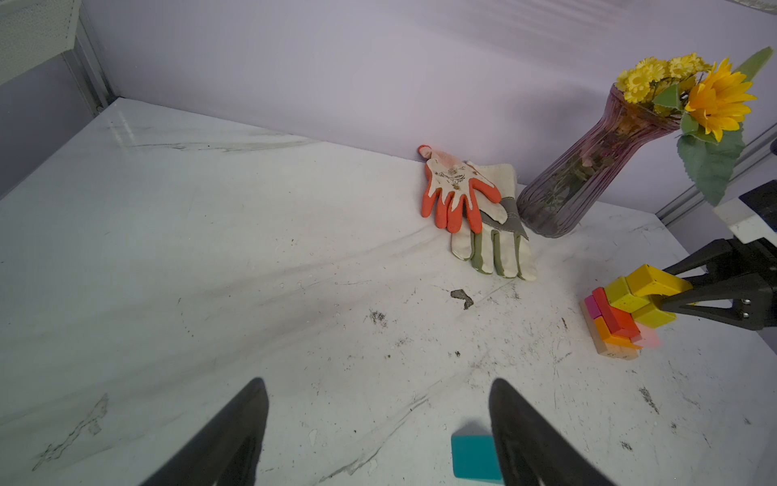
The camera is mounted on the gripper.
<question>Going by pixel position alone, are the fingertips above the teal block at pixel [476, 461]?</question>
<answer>Yes.</answer>
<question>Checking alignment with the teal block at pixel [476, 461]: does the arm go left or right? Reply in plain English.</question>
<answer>From what I can see, right.</answer>
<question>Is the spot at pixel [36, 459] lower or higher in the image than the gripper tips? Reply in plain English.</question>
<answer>In the image, the spot at pixel [36, 459] appears lower than the gripper tips.</answer>
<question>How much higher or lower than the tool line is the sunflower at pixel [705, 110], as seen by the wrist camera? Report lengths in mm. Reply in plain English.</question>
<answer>The sunflower at pixel [705, 110] is 72 millimetres up.</answer>
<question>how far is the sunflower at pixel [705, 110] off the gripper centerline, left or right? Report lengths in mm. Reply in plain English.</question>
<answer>Approximately 351 millimetres right.</answer>
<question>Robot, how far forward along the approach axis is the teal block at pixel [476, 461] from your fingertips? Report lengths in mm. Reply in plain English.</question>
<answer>About 71 millimetres along the axis.</answer>
